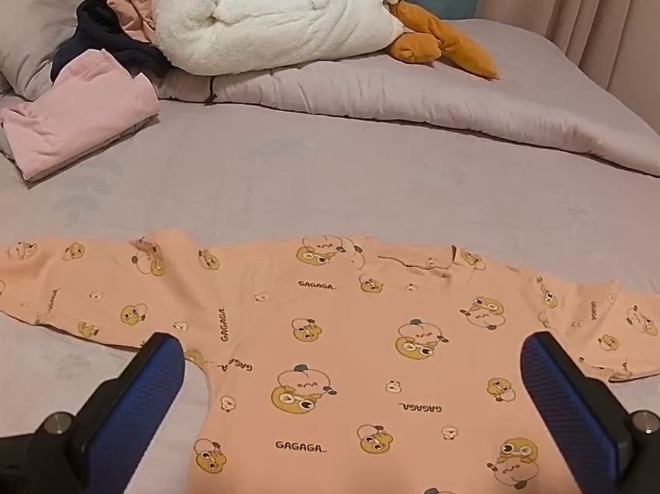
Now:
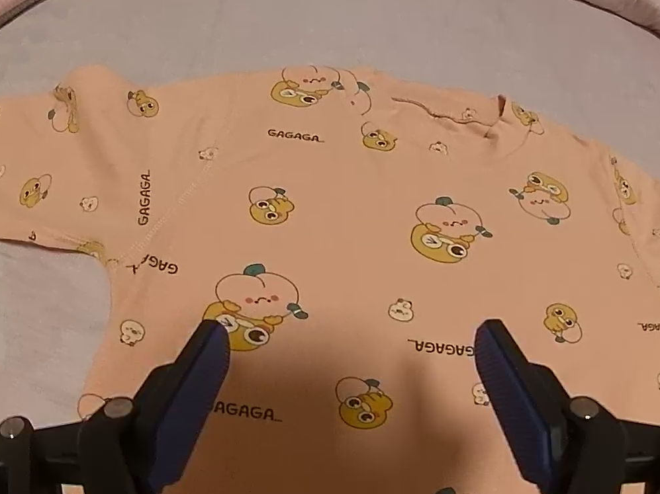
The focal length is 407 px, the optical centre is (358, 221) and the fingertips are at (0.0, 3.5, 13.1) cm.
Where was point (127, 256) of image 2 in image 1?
[218, 360]
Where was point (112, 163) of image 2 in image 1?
[198, 300]
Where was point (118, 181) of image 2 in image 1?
[204, 312]
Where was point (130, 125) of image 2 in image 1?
[203, 274]
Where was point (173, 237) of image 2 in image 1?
[247, 349]
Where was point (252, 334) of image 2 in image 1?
[304, 404]
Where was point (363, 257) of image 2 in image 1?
[367, 358]
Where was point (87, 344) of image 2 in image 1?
[194, 413]
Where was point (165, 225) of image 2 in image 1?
[241, 341]
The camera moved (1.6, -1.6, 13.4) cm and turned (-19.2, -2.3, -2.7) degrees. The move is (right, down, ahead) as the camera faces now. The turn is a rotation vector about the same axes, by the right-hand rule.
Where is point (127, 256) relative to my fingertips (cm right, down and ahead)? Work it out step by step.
Match in image 1: (218, 360)
Lens distortion: too large to triangulate
Depth ≈ 18.1 cm
Right of the camera ≈ -11.7 cm
Down from the camera ≈ 1.8 cm
Offset = (right, down, depth) − fingertips = (-11.7, 1.8, 18.1) − (0.0, 3.5, 13.1) = (-11.7, -1.7, 5.0) cm
Would the fingertips close on that exact spot? no
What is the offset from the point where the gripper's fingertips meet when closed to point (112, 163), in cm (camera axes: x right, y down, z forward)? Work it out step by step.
Match in image 1: (198, 300)
Lens distortion: too large to triangulate
Depth ≈ 20.4 cm
Right of the camera ≈ -14.4 cm
Down from the camera ≈ -3.3 cm
Offset = (right, down, depth) − fingertips = (-14.4, -3.3, 20.4) − (0.0, 3.5, 13.1) = (-14.4, -6.8, 7.3) cm
Would the fingertips close on that exact spot? no
